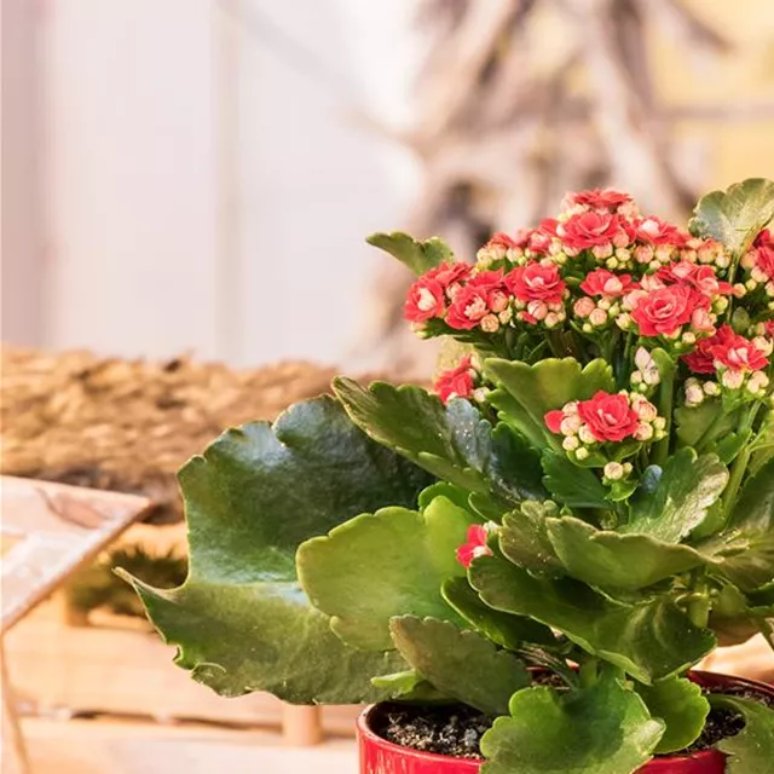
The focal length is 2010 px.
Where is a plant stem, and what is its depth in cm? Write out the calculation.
Location: (739, 465)
Opposite edges: (723, 523), (755, 403)
Size in pixels = √((755 − 723)² + (523 − 403)²) = 124 px
Actual size ≈ 3.4 cm
Depth = focal length × actual size ÷ size in pixels = 2010 × 3.4 ÷ 124 = 55.1 cm
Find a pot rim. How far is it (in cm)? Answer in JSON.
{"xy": [694, 674], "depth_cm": 59.9}
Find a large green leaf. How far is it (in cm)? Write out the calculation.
Location: (260, 547)
Opposite edges: (238, 694), (316, 399)
Size in pixels = √((316 − 238)² + (694 − 399)²) = 305 px
Actual size ≈ 8.7 cm
Depth = focal length × actual size ÷ size in pixels = 2010 × 8.7 ÷ 305 = 57.3 cm
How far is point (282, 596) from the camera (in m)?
0.568
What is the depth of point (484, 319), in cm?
52.1
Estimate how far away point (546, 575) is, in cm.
51.8
